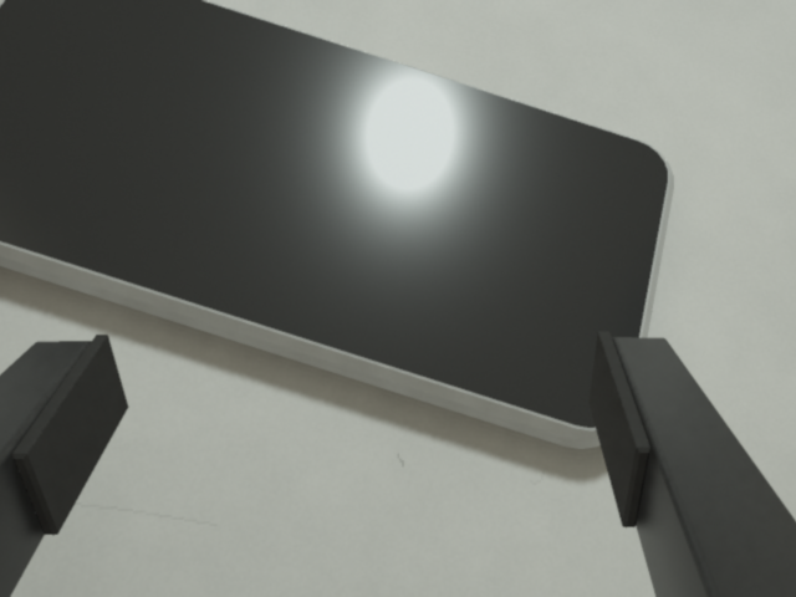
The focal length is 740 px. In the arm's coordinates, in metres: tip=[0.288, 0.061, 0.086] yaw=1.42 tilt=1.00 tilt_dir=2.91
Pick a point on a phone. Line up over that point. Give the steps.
Phone: pixel (304, 200)
Going straight down, the gripper lands at: (353, 456)
Error right in the image ≈ -0.012 m
Error up in the image ≈ 0.047 m
Image right, in the arm's axes = (cos(yaw), sin(yaw)) = (cos(1.42), sin(1.42)) = (0.150, 0.989)
Image up, in the arm's axes = (-sin(yaw), cos(yaw)) = (-0.989, 0.150)
Move = error right × image right + error up × image up = -0.012 × (0.150, 0.989) + 0.047 × (-0.989, 0.150) = (-0.048, -0.005) m
Goal = tip + move = (0.288, 0.061) + (-0.048, -0.005) = (0.240, 0.056) m
Distance to move = √((-0.048)² + (-0.005)²) = 0.048 m
Lined up before the move (within 0.02 m)? 0.048 ≥ 0.02, so no
